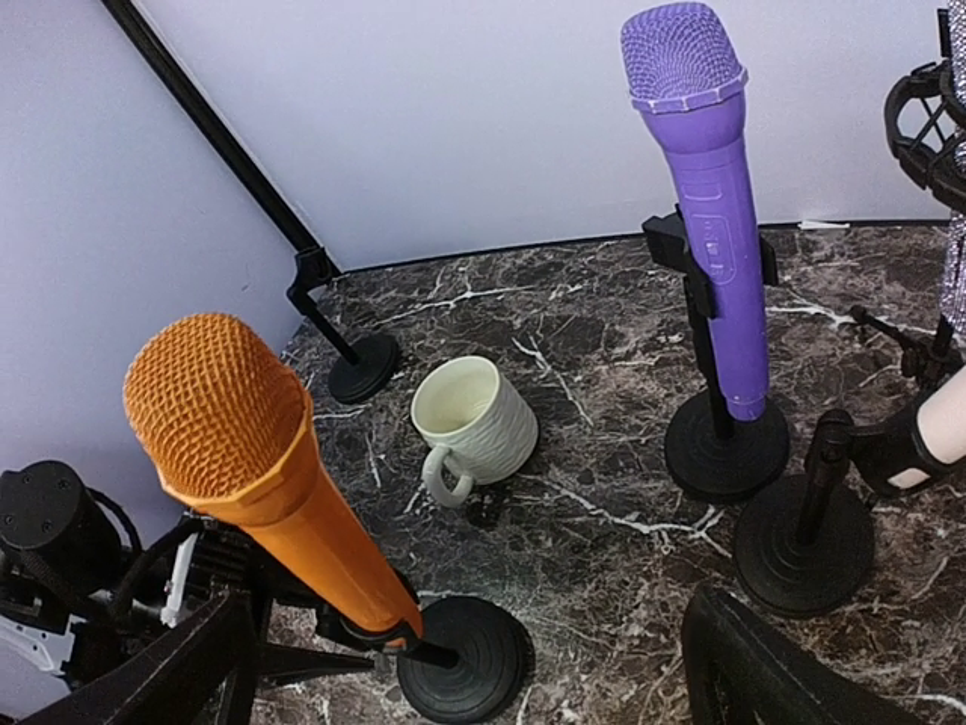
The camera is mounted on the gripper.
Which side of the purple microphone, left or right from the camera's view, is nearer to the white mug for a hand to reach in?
left
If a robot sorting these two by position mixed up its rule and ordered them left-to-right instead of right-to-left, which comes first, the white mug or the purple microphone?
the white mug
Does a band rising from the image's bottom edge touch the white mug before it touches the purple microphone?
yes
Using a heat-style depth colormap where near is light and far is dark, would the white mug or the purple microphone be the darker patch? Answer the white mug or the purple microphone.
the white mug
